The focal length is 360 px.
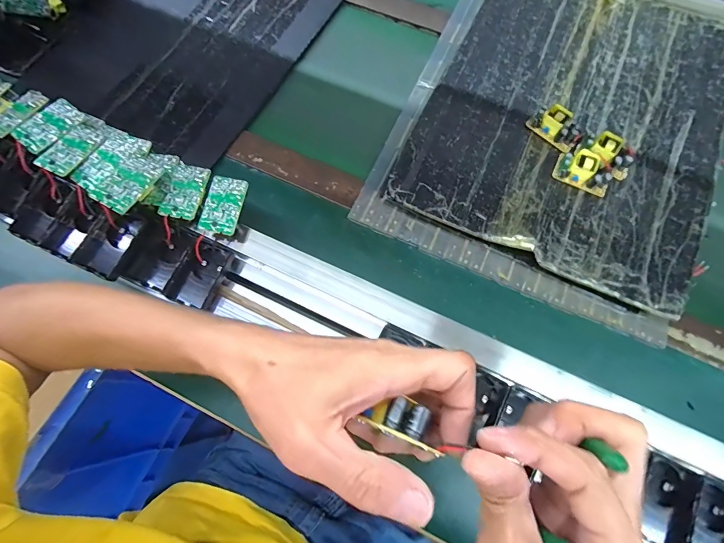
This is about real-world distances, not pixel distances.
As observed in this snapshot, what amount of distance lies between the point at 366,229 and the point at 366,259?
3.9 cm

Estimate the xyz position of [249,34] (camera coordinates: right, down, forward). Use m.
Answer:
(-0.178, -0.375, 0.569)

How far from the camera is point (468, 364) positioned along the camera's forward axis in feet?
0.648

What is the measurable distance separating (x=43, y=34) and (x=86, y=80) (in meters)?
0.087

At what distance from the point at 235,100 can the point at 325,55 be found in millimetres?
159

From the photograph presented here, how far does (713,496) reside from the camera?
0.322 metres

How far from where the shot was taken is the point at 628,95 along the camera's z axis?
48.4cm

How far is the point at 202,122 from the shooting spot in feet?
1.703

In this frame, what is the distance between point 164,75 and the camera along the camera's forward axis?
0.539m

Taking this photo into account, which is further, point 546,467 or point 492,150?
point 492,150

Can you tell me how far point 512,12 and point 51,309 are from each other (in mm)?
665

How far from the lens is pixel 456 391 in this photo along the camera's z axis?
19.6cm

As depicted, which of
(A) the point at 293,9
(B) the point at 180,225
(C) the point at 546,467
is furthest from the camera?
(A) the point at 293,9

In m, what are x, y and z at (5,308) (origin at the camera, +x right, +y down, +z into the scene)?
(-0.253, 0.026, 0.255)

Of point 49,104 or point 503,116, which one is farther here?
point 503,116

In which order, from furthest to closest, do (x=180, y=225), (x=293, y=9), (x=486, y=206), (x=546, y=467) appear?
(x=293, y=9), (x=486, y=206), (x=180, y=225), (x=546, y=467)

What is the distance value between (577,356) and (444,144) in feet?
1.013

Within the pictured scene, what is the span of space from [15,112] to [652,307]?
72.9cm

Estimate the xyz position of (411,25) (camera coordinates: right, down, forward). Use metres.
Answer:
(0.082, -0.407, 0.595)

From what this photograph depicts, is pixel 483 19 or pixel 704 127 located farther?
pixel 483 19

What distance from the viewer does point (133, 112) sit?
20.41 inches

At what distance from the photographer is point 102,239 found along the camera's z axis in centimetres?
37.1

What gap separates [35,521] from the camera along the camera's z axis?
232 mm
